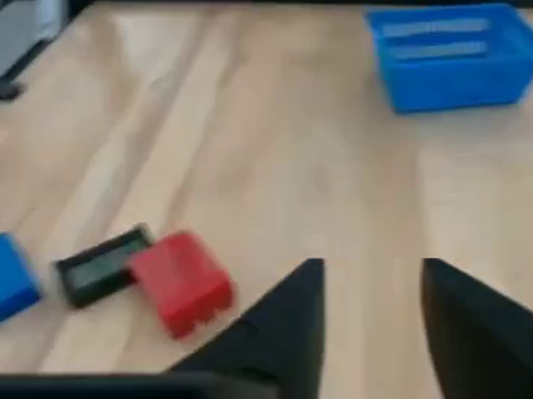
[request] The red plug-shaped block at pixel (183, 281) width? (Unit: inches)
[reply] 1.7 inches
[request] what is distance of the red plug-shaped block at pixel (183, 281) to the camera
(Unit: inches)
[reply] 11.4 inches
